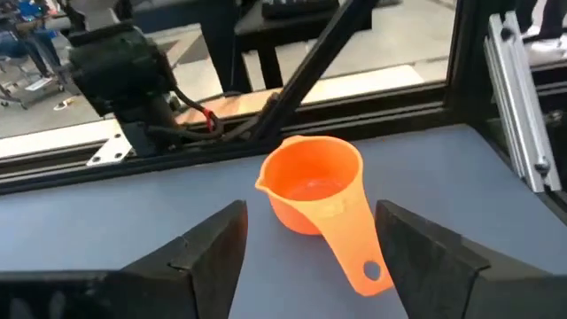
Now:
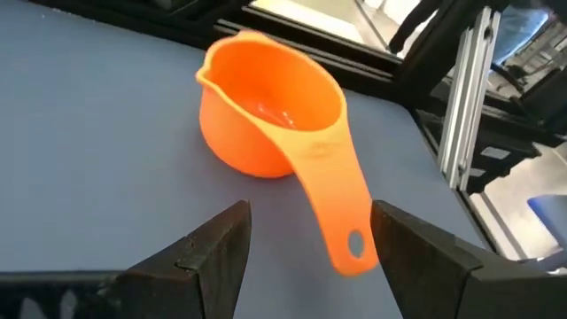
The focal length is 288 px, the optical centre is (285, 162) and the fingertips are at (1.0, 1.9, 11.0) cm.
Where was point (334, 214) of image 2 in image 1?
[350, 253]
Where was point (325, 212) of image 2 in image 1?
[342, 253]
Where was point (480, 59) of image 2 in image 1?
[508, 61]
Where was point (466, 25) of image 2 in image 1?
[482, 36]
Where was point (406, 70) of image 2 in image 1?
[451, 92]
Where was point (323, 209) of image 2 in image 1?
[341, 253]
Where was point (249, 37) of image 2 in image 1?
[290, 143]
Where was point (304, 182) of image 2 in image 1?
[325, 236]
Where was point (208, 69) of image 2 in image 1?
[262, 178]
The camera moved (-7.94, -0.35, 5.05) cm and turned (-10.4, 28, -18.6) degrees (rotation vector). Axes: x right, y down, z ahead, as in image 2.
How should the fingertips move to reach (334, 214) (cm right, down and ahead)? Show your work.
Same point in image 1: (350, 253)
Lens distortion: small
Corrected for the turn = (350, 253) rotated by (10.4, -28, 18.6) degrees = (184, 192)
Disparity in x = 184 − 334 = -150 px
Pixels from centre = 184 − 285 = -101 px
Depth = (focal length × move right − pixels from centre × move ahead) ÷ disparity = (288 × (-7.94) − (-101) × 5.05) ÷ (-150) = (-2286.72 − (-510.05)) ÷ (-150) = -1776.67 ÷ (-150) = 11.8 cm
Right of the camera = (x − centre x) × depth ÷ focal length = (334 − 285) × 11.8 ÷ 288 = 2.0 cm
Down from the camera = (y − centre y) × depth ÷ focal length = (214 − 162) × 11.8 ÷ 288 = 2.1 cm
From the fingertips = (right, down, depth) − fingertips = (2.0, 2.1, 11.8) − (1.0, 1.9, 11.0) = (1.0, 0.2, 0.8) cm
Would the fingertips close on that exact spot? maybe
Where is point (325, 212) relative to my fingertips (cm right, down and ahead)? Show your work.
Same point in image 1: (342, 253)
Lens distortion: small
Corrected for the turn = (342, 253) rotated by (10.4, -28, 18.6) degrees = (176, 191)
Disparity in x = 176 − 325 = -149 px
Pixels from centre = 176 − 285 = -109 px
Depth = (focal length × move right − pixels from centre × move ahead) ÷ disparity = (288 × (-7.94) − (-109) × 5.05) ÷ (-149) = (-2286.72 − (-550.45)) ÷ (-149) = -1736.27 ÷ (-149) = 11.7 cm
Right of the camera = (x − centre x) × depth ÷ focal length = (325 − 285) × 11.7 ÷ 288 = 1.6 cm
Down from the camera = (y − centre y) × depth ÷ focal length = (212 − 162) × 11.7 ÷ 288 = 2.0 cm
From the fingertips = (right, down, depth) − fingertips = (1.6, 2.0, 11.7) − (1.0, 1.9, 11.0) = (0.6, 0.1, 0.7) cm
Would the fingertips close on that exact spot? maybe
